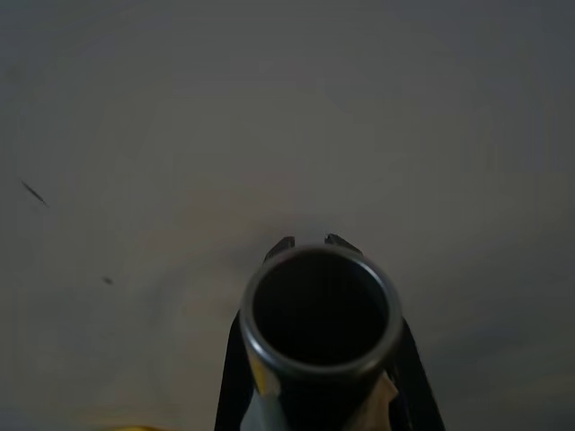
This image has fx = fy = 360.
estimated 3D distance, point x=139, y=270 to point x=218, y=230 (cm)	7
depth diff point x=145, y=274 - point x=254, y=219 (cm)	4
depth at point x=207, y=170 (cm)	17
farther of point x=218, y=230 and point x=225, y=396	point x=218, y=230
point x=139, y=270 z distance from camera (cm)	23
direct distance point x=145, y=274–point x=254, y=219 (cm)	9
